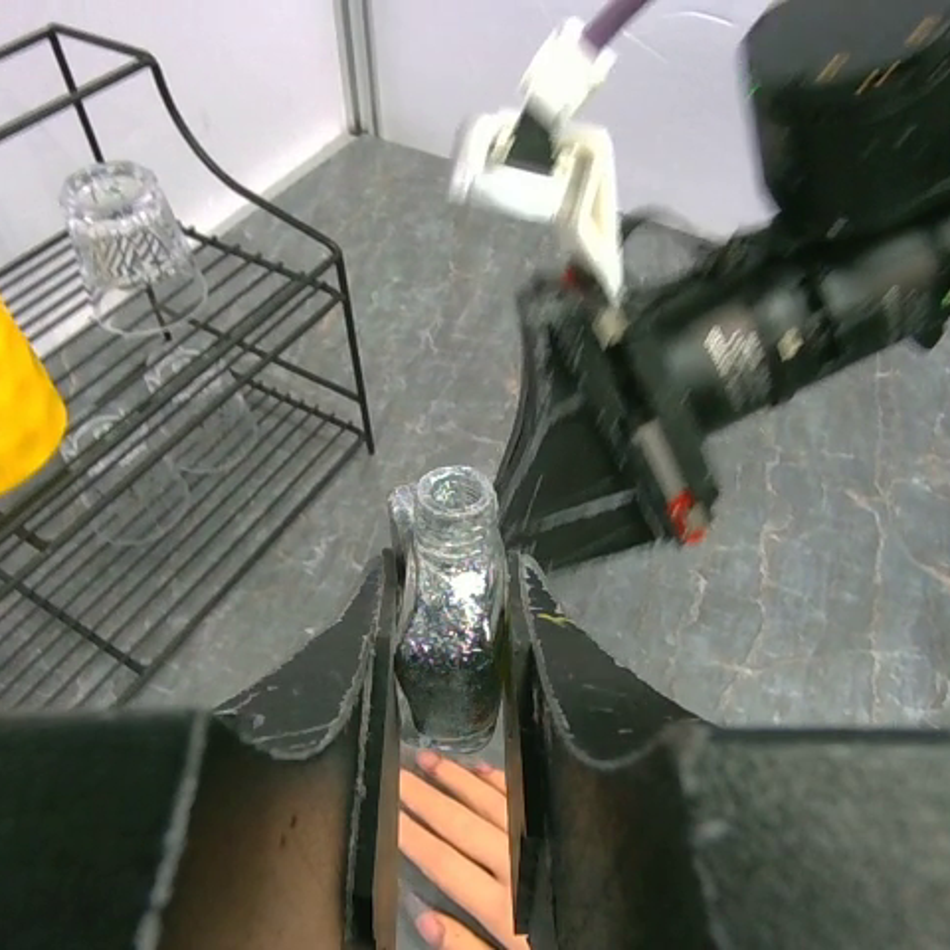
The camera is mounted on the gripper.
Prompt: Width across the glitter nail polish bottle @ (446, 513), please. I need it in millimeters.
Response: 15

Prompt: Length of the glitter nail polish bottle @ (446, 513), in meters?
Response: 0.046

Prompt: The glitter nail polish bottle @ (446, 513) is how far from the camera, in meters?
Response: 0.117

